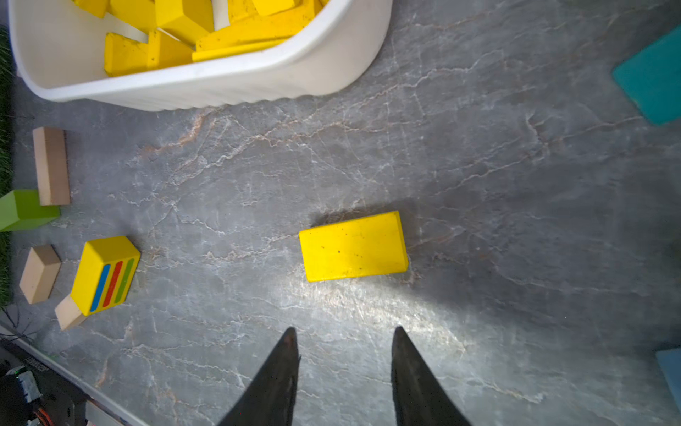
fingertip-to-striped yellow block seen at <107, 275> distance ... 22.7 centimetres
